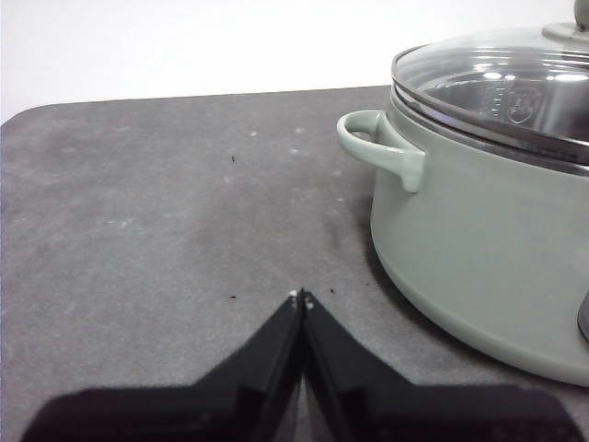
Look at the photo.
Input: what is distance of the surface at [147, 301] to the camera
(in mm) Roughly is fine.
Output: about 306 mm
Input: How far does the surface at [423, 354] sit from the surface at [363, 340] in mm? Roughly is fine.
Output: about 38 mm
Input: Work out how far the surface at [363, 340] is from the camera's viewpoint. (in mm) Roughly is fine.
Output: about 273 mm
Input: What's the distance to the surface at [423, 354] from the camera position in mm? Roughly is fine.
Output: about 262 mm
